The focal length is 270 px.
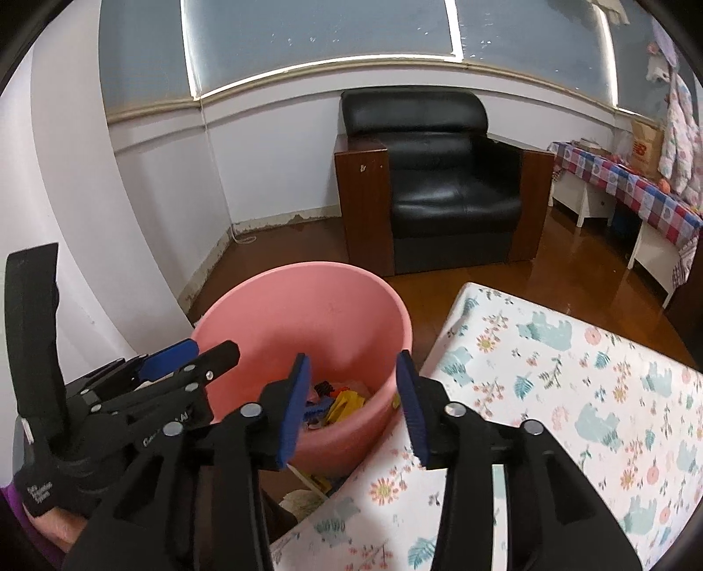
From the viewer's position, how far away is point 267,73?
3.677 ft

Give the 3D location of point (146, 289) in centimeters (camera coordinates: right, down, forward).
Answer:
(-63.6, -0.1, 65.7)

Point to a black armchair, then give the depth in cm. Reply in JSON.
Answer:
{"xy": [439, 175], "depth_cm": 113.5}

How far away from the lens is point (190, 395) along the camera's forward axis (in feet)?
0.32

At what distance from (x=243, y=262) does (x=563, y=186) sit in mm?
2250

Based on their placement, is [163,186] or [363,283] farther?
[163,186]

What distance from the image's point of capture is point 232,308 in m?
0.30

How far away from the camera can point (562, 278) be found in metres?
1.01

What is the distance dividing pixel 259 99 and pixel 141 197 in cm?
86.8

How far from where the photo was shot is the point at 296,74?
1113 millimetres

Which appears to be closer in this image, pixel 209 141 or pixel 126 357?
pixel 126 357

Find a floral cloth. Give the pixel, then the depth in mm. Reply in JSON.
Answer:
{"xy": [571, 395], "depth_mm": 178}

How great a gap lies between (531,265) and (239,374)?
4.300 ft

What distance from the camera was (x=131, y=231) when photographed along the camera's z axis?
58.8cm

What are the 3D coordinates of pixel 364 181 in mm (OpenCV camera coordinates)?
(41, -371, 875)

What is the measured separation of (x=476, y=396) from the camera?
0.20 meters

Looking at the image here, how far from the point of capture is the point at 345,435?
0.560ft

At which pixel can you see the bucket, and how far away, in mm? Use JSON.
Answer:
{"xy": [307, 316], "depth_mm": 363}

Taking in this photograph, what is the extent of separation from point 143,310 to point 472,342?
84.4cm

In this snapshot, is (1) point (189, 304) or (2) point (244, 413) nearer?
(2) point (244, 413)
